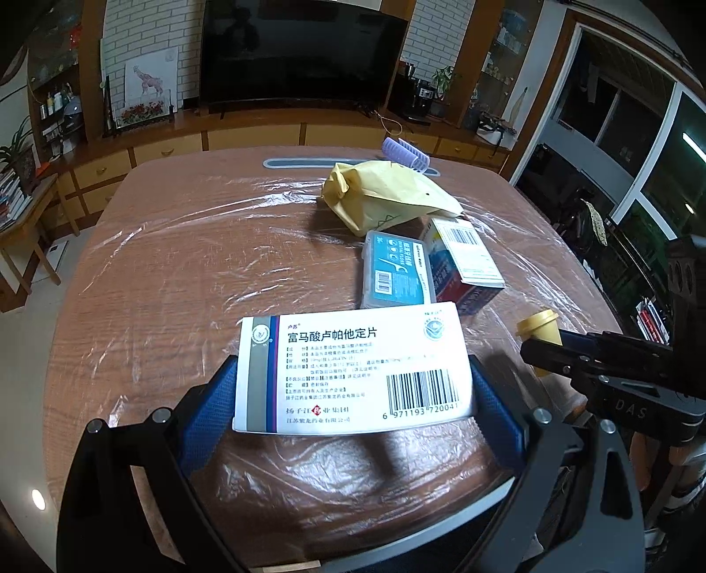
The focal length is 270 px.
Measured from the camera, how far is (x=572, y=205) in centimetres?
130.8

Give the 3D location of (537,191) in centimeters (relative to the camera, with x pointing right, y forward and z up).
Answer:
(213.1, 240.0, 111.1)

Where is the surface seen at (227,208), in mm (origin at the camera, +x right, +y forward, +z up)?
(-124, 244, 80)

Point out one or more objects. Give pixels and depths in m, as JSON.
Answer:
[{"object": "TV cabinet", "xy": [264, 137], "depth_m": 1.331}, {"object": "white medicine box", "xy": [353, 370], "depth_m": 0.092}]

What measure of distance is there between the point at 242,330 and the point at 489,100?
9.484 feet

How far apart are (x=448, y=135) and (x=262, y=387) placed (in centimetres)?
220.9

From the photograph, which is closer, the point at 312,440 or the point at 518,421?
the point at 518,421

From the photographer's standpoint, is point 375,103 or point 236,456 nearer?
point 236,456

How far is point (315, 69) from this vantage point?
123.5 cm

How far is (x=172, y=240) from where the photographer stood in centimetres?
20.4

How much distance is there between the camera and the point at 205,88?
3.468 feet

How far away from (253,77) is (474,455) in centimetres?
178.3

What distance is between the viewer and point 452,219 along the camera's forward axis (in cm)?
22.1

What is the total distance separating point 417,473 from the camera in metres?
0.132

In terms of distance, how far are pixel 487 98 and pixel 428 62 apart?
27.96 inches

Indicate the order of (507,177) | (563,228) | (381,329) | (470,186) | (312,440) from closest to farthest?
(381,329) < (312,440) < (470,186) < (563,228) < (507,177)

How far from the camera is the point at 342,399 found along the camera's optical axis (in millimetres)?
87

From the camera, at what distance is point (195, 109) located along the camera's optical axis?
1280 millimetres
